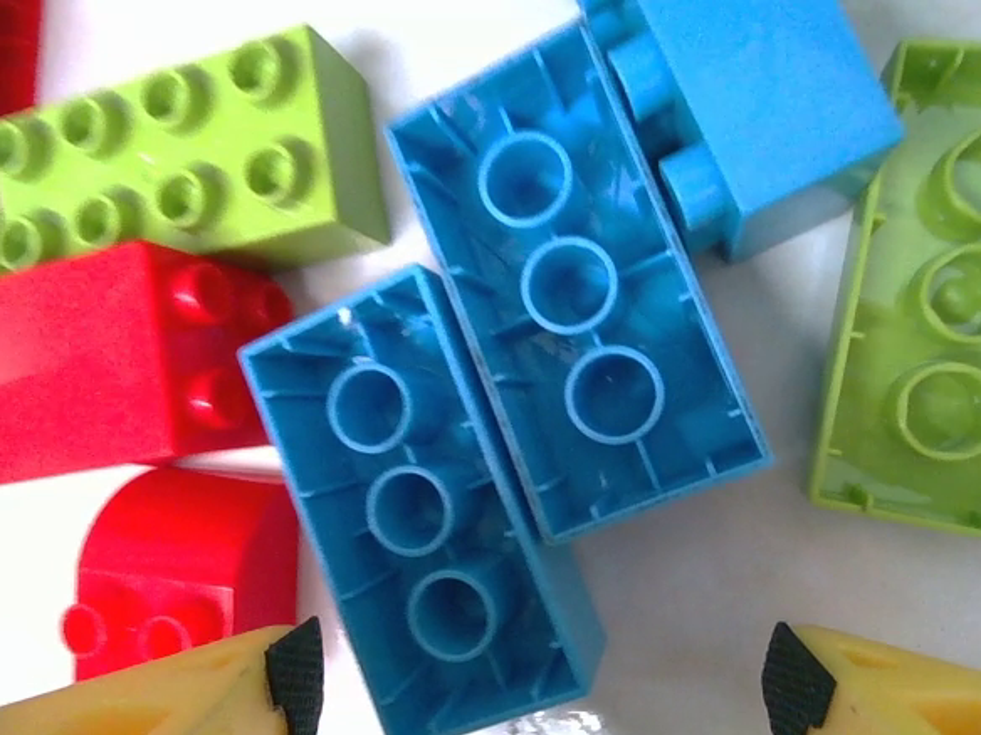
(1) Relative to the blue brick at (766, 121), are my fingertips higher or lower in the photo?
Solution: lower
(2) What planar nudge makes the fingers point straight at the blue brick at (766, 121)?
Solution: right: 26 mm and up: 69 mm
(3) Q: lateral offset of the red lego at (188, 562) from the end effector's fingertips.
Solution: left: 58 mm
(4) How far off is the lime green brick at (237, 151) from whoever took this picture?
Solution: approximately 103 mm
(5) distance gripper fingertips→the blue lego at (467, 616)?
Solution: approximately 17 mm
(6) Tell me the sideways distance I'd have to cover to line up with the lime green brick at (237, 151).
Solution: left: 48 mm
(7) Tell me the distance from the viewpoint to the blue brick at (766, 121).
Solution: approximately 75 mm
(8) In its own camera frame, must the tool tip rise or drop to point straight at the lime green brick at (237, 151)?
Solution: up
